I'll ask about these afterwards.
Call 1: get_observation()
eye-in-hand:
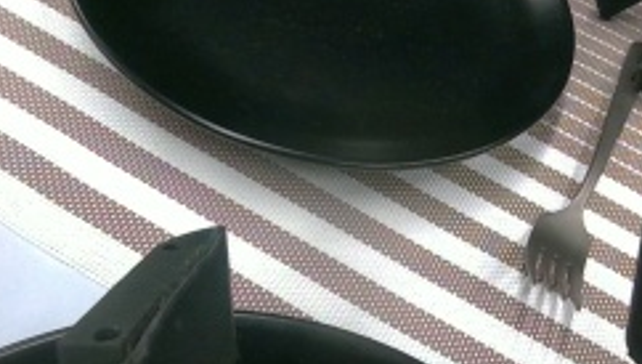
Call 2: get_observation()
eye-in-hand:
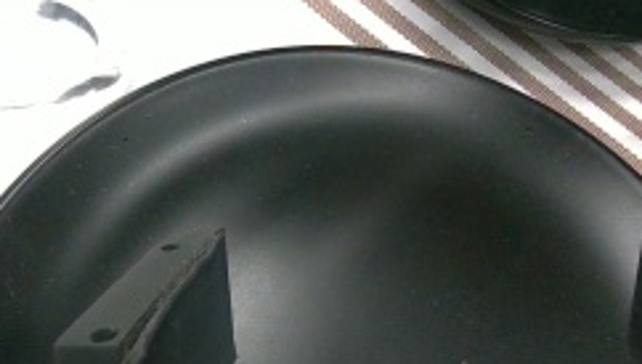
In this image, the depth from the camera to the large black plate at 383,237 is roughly 7 inches.
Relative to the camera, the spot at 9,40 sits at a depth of 9 inches.
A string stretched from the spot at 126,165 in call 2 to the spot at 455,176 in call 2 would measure 4 inches.
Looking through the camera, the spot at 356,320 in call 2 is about 6 inches away.
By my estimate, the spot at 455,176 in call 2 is 7 inches from the camera.
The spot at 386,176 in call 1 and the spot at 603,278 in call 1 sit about 4 inches from each other.
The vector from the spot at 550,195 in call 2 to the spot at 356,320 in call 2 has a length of 3 inches.
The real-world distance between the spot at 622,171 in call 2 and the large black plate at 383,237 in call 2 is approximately 3 inches.
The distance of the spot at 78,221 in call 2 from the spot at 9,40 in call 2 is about 4 inches.
